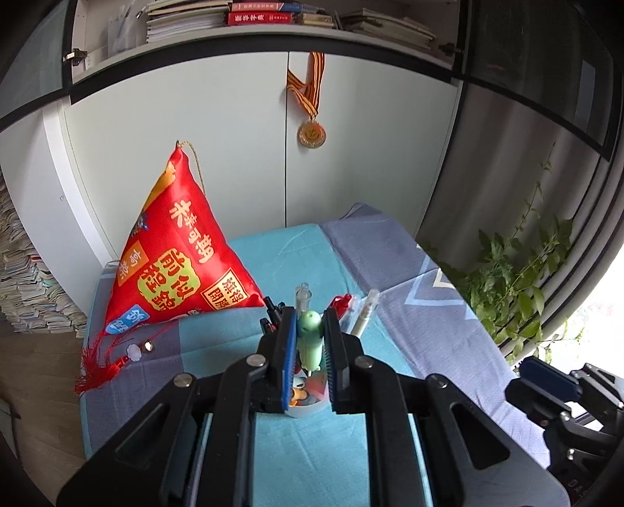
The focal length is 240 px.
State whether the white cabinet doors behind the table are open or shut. Shut.
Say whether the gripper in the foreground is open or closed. The gripper is slightly open, with a narrow gap between its jaws.
Report the depth difference of point (190, 163) with respect to point (183, 239). Use mm. Return JSON. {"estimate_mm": 246}
How far off is the red triangular pouch seen at (176, 250) from whoever took this picture in mm? Return JSON. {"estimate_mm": 205}
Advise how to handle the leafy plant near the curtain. Gently, without bending its stems or leaves.
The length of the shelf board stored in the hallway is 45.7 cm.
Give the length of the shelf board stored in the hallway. 45.7 cm
does the pale green pen seen at (309, 343) sit closer to the lens than point (441, 286) does
Return JSON. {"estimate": true}
How far away does point (400, 295) sit from the point where this was shot in mm? Return JSON. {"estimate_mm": 328}
